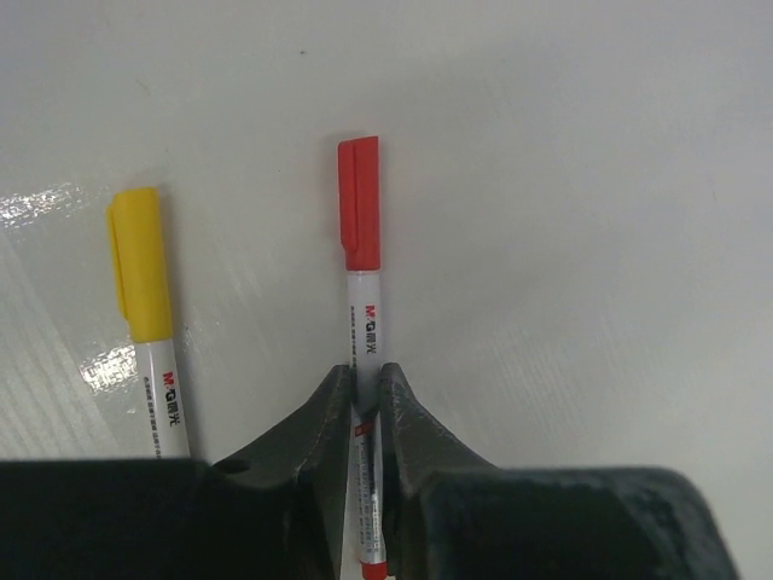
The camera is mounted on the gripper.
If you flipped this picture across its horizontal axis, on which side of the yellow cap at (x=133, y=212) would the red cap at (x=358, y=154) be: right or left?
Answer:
right
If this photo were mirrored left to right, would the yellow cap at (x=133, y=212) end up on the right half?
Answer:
yes
